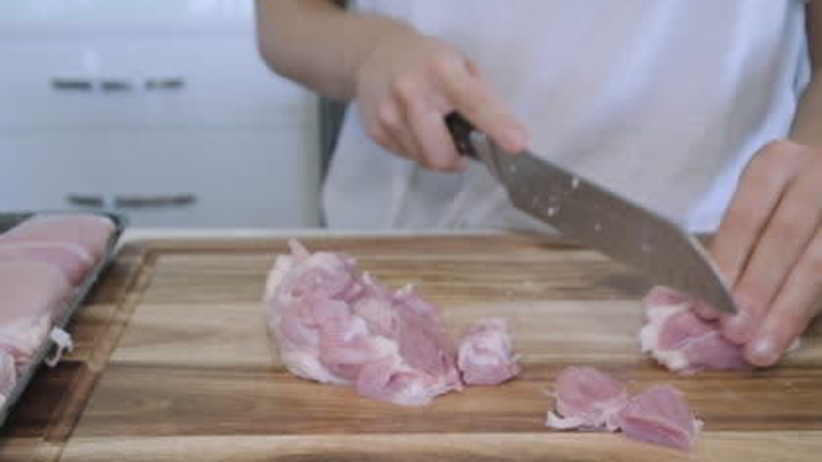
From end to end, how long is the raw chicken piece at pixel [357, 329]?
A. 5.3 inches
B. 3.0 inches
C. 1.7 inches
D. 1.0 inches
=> A
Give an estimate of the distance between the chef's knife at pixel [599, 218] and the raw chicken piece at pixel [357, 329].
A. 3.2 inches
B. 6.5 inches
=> B
